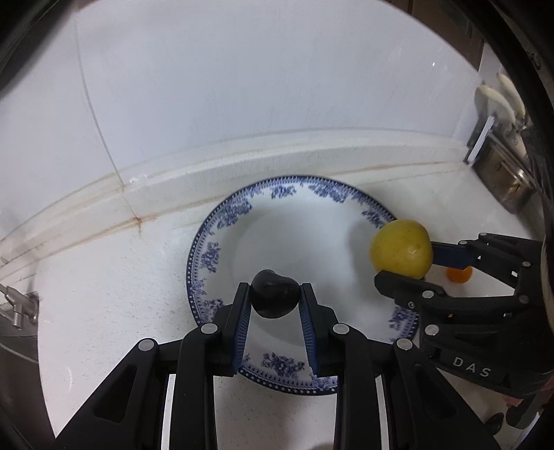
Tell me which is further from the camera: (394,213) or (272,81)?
(394,213)

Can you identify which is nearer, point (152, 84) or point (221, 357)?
point (221, 357)

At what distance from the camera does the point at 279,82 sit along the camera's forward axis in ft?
0.54

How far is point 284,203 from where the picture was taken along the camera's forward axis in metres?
0.22

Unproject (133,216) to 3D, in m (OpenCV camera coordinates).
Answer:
(-0.161, -0.021, 0.204)

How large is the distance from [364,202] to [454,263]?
0.13 m

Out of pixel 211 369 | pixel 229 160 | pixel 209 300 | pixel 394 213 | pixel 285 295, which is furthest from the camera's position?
pixel 394 213

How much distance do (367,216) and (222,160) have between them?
0.546ft

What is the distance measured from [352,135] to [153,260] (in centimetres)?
27.6

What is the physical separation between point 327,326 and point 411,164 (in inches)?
14.22

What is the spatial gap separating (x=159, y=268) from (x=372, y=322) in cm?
19.7

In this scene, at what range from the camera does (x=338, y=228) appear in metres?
0.21

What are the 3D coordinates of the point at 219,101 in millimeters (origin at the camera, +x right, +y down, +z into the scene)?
(-50, -122, 162)

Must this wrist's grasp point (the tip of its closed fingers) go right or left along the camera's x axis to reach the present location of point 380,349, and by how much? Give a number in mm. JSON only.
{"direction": "right", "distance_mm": 42}

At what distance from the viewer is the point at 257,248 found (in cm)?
19.3

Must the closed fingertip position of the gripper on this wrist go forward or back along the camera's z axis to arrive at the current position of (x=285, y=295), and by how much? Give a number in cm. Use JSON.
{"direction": "back", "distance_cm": 2.3}

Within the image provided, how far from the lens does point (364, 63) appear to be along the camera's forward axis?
0.16m

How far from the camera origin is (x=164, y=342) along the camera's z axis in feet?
0.46

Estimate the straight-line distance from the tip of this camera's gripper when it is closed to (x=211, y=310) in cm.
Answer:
5.6

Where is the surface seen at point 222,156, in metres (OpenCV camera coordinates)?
(-0.054, -0.082, 0.207)

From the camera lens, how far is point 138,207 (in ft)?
0.66

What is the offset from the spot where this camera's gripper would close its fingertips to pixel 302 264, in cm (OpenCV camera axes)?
(2.5, -0.9, 5.6)

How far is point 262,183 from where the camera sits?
23.1cm

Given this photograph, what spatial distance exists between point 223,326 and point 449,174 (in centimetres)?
48.5

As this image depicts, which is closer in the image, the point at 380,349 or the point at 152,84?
the point at 380,349

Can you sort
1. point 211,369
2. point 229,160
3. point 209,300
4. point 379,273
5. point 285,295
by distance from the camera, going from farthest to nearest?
point 229,160 → point 209,300 → point 379,273 → point 285,295 → point 211,369

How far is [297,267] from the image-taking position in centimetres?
18.4
